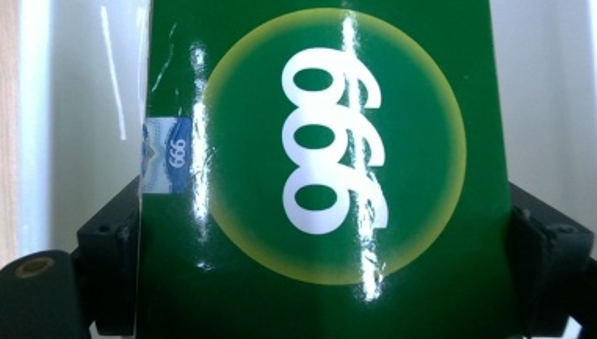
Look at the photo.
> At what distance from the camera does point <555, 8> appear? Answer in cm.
That's 27.0 centimetres.
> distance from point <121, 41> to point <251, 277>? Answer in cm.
Roughly 20.1 centimetres.
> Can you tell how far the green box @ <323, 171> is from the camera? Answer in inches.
Estimated at 3.0 inches.
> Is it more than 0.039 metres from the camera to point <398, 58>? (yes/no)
yes
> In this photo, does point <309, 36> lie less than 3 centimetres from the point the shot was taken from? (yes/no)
no
